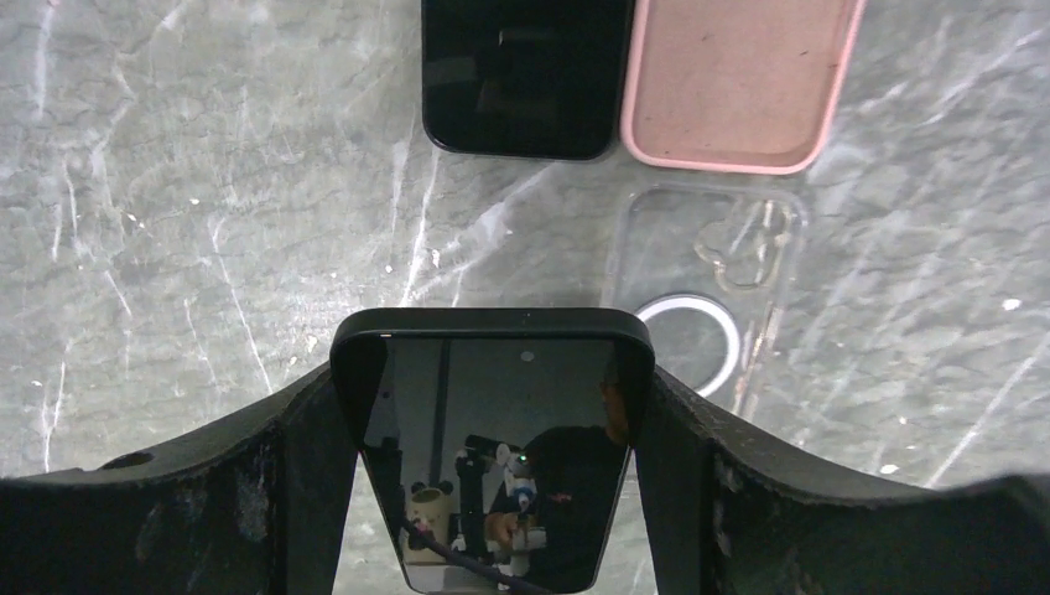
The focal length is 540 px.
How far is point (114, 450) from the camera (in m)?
0.25
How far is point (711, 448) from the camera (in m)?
0.09
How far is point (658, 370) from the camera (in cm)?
12.6
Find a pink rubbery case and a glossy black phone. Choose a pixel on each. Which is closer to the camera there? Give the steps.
Pink rubbery case: pixel (739, 82), depth ≈ 19.4 cm
Glossy black phone: pixel (492, 472), depth ≈ 14.4 cm
Compare the depths: 14.4 < 19.4
Answer: glossy black phone
